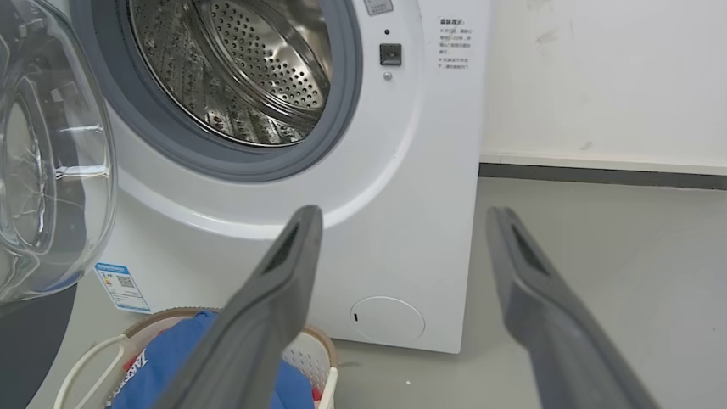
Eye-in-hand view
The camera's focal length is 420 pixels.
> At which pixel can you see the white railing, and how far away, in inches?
Not in frame
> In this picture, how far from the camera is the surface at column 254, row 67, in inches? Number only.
33.8
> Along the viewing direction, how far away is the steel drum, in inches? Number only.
32.6
